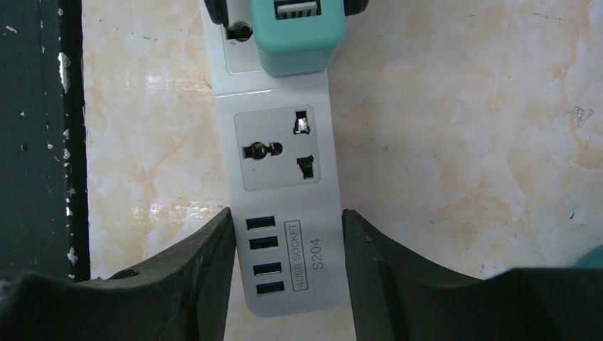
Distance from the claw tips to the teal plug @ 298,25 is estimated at 90 mm.
